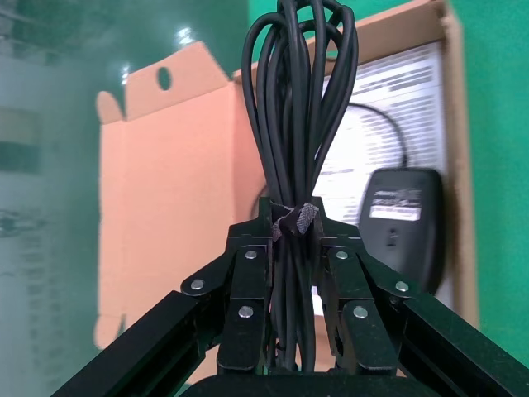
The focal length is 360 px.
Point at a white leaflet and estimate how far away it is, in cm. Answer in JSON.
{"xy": [409, 92], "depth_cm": 24.8}
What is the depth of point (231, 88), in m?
0.30
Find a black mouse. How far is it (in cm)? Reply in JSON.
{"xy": [402, 225], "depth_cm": 22.6}
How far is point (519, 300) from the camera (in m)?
0.21
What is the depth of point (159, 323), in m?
0.09
